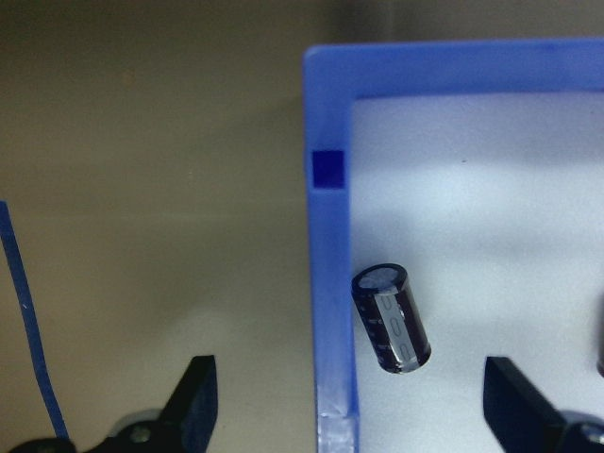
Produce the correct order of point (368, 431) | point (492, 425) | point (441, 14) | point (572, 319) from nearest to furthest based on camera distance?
point (492, 425) < point (441, 14) < point (572, 319) < point (368, 431)

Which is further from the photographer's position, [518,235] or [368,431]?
[368,431]

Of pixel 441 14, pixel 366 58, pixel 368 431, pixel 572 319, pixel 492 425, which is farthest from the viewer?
pixel 368 431

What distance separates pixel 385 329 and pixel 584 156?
0.13 m

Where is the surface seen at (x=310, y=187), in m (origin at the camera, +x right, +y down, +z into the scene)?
(0.001, -0.011, 0.115)

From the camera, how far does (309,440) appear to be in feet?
1.03

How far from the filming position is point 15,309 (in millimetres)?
290

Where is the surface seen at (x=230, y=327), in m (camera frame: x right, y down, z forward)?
(-0.049, 0.066, 0.287)

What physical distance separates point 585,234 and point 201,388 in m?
0.21

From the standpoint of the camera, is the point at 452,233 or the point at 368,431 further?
the point at 368,431

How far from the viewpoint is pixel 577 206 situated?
9.00 inches

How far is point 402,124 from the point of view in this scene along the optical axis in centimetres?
21.9

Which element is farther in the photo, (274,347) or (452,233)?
(274,347)

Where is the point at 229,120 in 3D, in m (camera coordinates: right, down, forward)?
(-0.042, -0.059, 0.243)

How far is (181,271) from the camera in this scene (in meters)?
0.27

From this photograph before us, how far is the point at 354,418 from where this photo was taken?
0.460 ft

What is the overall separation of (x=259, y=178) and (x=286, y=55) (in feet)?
0.23

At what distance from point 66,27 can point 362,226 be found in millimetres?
190

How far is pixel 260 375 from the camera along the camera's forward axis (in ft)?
0.98

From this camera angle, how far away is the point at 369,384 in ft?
0.88

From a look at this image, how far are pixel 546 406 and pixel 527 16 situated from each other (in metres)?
0.19

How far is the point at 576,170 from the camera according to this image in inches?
8.73
